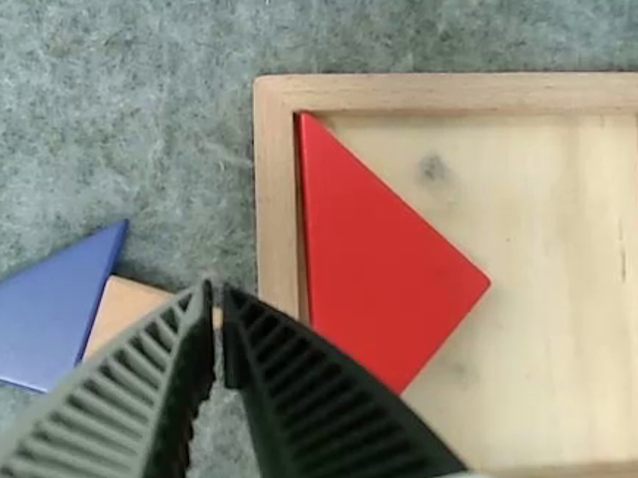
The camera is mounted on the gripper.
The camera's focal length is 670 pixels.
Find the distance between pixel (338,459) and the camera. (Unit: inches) 3.3
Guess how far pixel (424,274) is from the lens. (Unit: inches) 6.3
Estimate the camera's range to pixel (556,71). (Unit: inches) 6.7
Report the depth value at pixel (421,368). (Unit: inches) 6.3
